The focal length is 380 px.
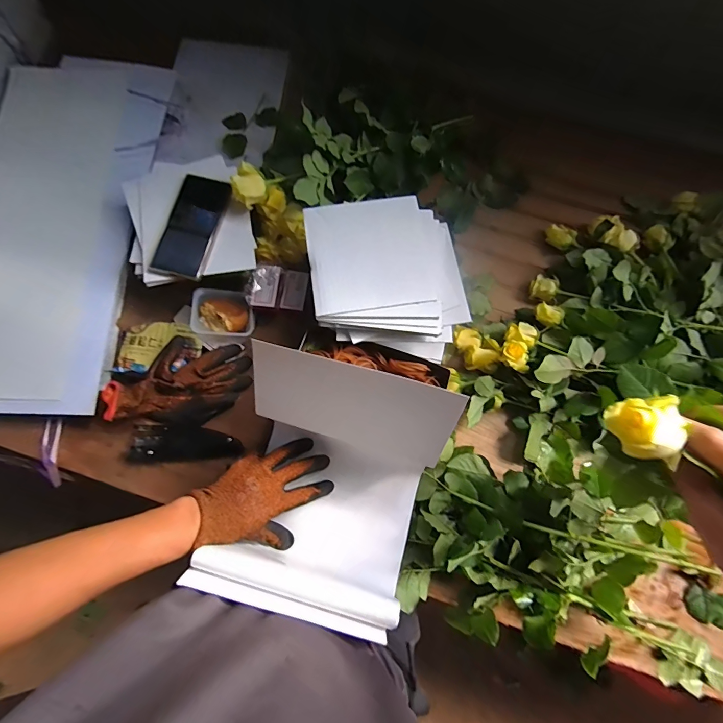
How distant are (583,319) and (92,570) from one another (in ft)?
2.194

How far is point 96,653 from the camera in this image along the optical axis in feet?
0.867

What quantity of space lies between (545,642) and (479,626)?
0.249 feet

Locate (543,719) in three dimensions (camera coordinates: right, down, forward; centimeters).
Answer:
(55.6, 109.2, 114.5)

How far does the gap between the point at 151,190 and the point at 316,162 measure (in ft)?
0.850

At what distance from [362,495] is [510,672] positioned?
3.901 feet

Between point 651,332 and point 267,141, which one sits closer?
point 651,332

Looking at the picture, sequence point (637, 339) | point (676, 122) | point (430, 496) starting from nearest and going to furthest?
point (430, 496)
point (637, 339)
point (676, 122)

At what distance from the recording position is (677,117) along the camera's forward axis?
0.809 meters

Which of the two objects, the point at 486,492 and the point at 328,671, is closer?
the point at 328,671

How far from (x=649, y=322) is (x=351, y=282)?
45.1 cm

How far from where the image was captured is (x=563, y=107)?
67.4 centimetres

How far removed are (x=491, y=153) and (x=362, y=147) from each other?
0.261m

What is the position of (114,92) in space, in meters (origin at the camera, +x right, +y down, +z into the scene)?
(-0.436, -0.474, 0.661)

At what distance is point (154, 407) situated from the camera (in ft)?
1.854

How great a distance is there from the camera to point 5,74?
674 millimetres

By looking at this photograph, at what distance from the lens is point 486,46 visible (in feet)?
2.169

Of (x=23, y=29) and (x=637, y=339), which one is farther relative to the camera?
(x=23, y=29)

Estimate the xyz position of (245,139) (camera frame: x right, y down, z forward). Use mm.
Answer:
(-214, -411, 694)

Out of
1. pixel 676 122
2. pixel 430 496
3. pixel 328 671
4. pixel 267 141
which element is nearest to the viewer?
pixel 328 671

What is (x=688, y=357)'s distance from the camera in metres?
0.551

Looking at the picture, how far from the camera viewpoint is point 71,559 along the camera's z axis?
1.076ft

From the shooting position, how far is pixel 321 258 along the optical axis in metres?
0.494
